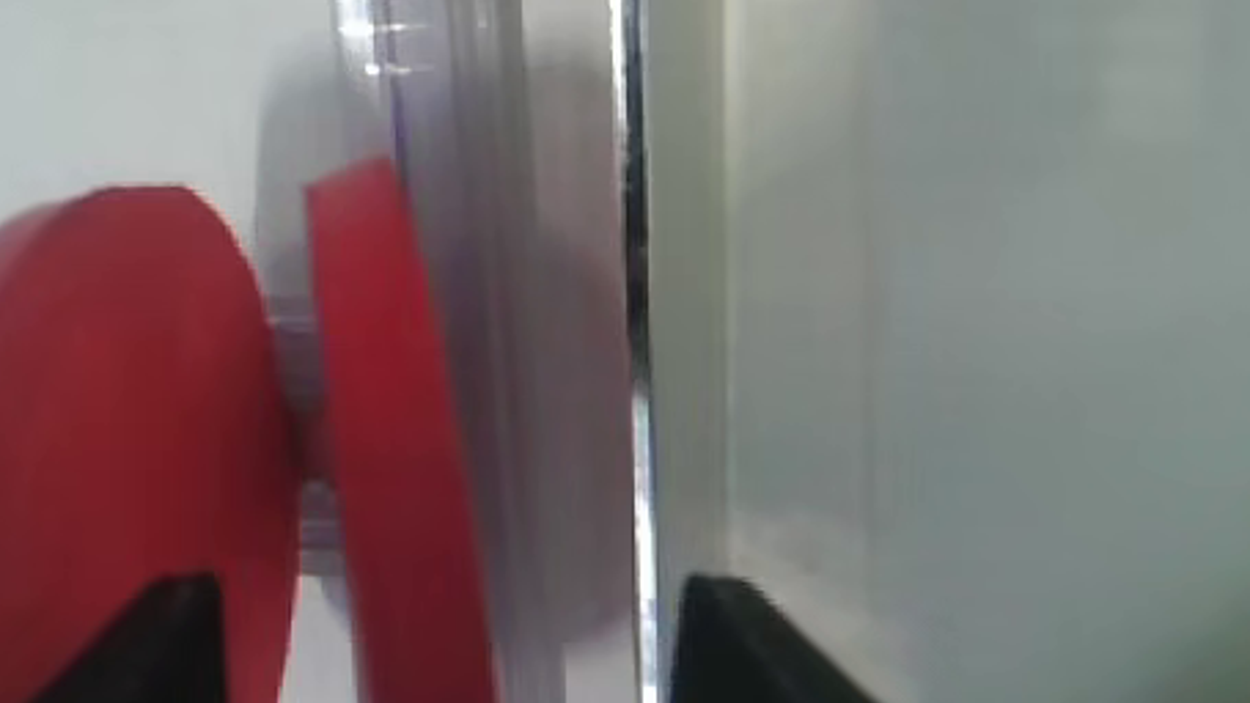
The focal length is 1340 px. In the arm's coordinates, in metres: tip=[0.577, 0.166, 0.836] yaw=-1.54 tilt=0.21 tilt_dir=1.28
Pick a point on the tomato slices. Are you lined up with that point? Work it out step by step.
Tomato slices: pixel (377, 624)
Going straight down, the gripper lands at: (448, 627)
Offset right in the picture ≈ -0.002 m
Offset up in the picture ≈ 0.012 m
Picture right, in the arm's axes = (cos(yaw), sin(yaw)) = (cos(-1.54), sin(-1.54)) = (0.031, -1.000)
Picture up, in the arm's axes = (-sin(yaw), cos(yaw)) = (1.000, 0.031)
Move = offset right × picture right + offset up × picture up = -0.002 × (0.031, -1.000) + 0.012 × (1.000, 0.031) = (0.012, 0.002) m
New position = tip + move = (0.577, 0.166) + (0.012, 0.002) = (0.589, 0.168) m
Length of the move = √(0.012² + 0.002²) = 0.012 m
Lined up (within 0.02 m)? 0.012 < 0.02, so yes
